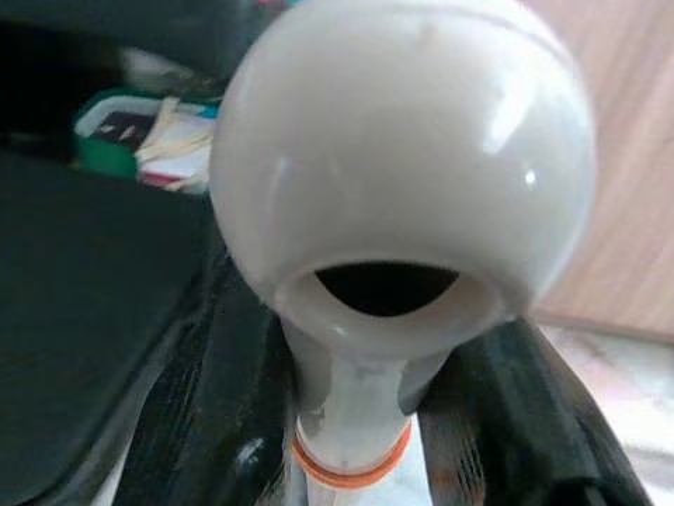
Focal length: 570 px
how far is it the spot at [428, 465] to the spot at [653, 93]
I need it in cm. 66.9
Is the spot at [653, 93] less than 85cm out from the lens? yep
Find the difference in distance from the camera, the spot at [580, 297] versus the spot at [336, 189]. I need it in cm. 81.7
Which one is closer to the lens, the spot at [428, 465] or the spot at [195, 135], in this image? spot at [428, 465]
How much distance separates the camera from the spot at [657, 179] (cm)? 70.9
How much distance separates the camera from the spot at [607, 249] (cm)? 79.9
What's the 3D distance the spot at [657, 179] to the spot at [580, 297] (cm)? 22.9
